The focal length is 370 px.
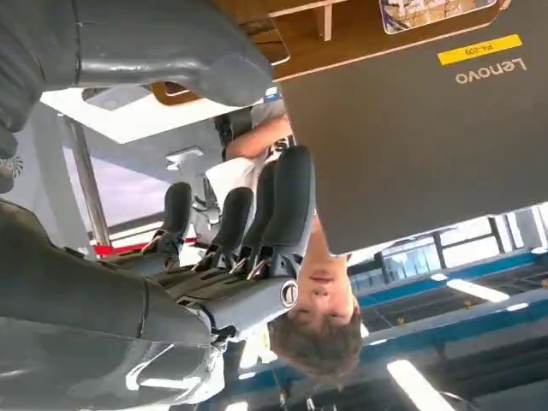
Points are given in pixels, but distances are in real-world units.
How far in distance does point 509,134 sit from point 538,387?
3353 millimetres

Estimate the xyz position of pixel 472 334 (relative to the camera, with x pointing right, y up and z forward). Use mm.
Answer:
(1854, -1208, 3476)

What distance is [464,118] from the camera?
1.036 feet

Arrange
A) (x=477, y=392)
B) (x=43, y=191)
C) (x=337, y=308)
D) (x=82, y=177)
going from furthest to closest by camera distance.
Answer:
(x=477, y=392) > (x=82, y=177) > (x=43, y=191) > (x=337, y=308)

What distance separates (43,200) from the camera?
1326mm

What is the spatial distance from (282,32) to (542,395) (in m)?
3.509

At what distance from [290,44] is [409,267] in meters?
5.077

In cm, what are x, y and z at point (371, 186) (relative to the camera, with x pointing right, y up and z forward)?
(7.9, 1.6, 30.3)

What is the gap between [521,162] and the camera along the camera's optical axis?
30.3cm

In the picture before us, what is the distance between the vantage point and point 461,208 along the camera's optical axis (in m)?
0.294

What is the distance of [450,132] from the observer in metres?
0.313

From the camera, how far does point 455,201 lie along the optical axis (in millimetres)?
296

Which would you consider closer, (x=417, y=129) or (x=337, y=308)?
(x=417, y=129)

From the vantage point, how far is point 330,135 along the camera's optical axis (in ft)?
1.043

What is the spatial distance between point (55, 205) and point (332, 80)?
4.555 feet

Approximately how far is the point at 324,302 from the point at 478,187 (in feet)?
1.575

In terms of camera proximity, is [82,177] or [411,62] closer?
[411,62]

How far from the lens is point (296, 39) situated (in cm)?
20.3

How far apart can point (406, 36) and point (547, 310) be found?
4251 millimetres

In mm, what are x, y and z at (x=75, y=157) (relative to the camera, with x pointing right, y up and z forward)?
(-1100, 264, 2022)

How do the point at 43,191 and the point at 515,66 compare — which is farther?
the point at 43,191

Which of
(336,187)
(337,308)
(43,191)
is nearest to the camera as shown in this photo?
(336,187)

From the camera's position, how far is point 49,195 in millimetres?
1366
